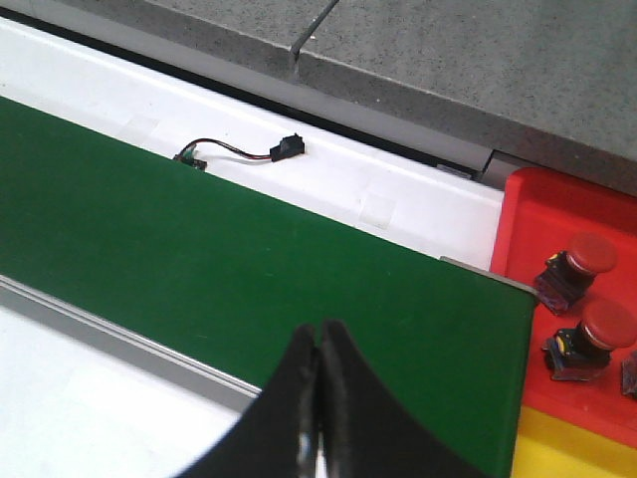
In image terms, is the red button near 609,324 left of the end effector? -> No
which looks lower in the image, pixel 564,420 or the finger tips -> Pixel 564,420 is lower in the image.
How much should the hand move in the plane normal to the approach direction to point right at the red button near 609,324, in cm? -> Move the gripper 20.5 centimeters to the right and 11.7 centimeters down.
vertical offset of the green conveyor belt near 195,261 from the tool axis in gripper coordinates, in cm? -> It's 8.1 centimeters down.
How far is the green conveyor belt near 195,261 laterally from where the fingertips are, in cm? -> I'd say 9.4 centimeters to the left.
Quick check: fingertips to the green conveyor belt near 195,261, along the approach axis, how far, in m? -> 0.236 meters forward.
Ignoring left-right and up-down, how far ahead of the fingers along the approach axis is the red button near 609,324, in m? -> 0.210 meters ahead.
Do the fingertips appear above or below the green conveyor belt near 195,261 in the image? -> The fingertips appear below the green conveyor belt near 195,261 in the image.
